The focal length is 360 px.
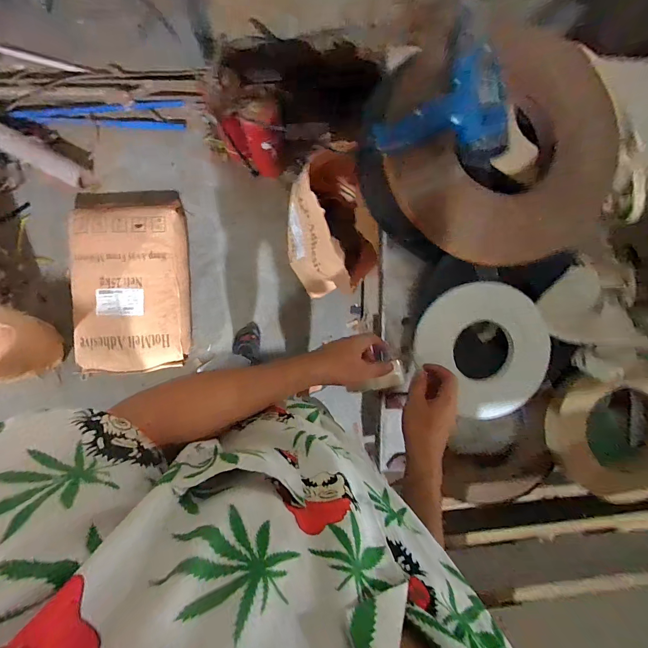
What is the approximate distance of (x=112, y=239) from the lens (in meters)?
1.340

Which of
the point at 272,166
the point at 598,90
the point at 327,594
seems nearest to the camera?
the point at 327,594

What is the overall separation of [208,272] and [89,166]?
24.98 inches

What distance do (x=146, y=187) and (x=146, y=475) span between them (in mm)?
1518

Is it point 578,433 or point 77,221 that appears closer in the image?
point 578,433

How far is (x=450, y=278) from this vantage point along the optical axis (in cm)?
67.6

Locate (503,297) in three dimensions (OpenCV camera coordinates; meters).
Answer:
(0.318, -0.048, 0.630)

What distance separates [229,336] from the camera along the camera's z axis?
1.464 metres

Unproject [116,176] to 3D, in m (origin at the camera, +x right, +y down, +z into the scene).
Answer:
(-0.858, -0.607, 1.469)

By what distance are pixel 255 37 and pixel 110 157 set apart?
2.589 feet

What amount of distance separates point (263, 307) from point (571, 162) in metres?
1.107

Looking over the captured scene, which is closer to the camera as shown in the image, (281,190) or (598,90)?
(598,90)

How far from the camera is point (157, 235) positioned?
53.91 inches

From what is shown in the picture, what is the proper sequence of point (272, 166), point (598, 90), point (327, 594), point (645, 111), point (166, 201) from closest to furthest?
point (327, 594) → point (598, 90) → point (645, 111) → point (272, 166) → point (166, 201)

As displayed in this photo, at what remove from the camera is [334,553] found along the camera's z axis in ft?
0.750

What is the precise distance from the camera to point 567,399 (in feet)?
2.176

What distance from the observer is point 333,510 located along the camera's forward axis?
0.274 m

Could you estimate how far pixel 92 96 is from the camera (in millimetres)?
1414

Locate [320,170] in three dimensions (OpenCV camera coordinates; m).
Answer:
(-0.012, -0.472, 1.095)

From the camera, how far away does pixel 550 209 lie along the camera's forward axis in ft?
2.432

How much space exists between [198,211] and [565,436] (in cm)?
140.9

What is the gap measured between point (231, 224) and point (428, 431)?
1197mm

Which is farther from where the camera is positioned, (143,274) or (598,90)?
(143,274)
